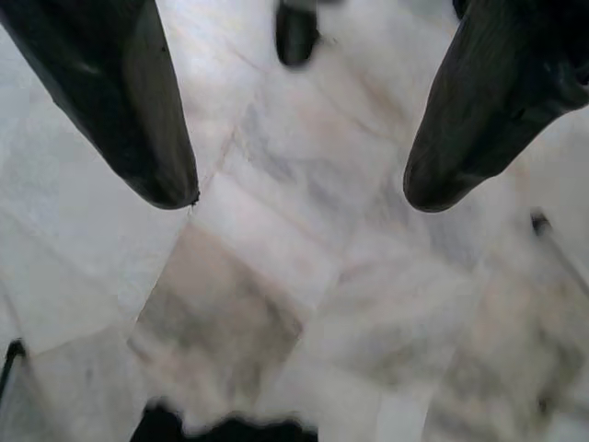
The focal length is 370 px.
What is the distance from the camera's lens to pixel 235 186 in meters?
0.62

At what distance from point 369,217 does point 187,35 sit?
0.41 metres

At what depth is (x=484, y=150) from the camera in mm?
68

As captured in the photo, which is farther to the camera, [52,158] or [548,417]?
[548,417]

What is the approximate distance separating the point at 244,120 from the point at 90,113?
562mm

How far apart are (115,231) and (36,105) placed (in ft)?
0.76

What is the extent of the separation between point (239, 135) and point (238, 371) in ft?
1.44

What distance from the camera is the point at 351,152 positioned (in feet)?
2.04

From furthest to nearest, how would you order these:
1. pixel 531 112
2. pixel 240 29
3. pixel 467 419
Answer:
pixel 467 419 → pixel 240 29 → pixel 531 112

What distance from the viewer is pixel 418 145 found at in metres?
0.09

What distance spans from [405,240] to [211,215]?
1.133 ft

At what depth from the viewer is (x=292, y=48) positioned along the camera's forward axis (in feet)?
1.88

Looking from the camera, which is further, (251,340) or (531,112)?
(251,340)

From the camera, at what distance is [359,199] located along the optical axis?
0.64 m

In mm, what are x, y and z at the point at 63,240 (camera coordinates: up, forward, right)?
(-27, 635, -397)

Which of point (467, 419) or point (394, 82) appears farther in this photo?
point (467, 419)

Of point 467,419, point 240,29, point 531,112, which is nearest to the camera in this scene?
point 531,112

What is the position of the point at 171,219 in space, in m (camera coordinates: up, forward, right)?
(0.010, 0.629, -0.208)

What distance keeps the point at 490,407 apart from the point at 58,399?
2.957 feet

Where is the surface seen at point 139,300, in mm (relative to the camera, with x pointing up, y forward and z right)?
(-135, 660, -277)

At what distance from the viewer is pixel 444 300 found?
2.371ft

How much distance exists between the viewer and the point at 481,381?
0.80m

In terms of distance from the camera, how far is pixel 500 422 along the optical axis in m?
0.82
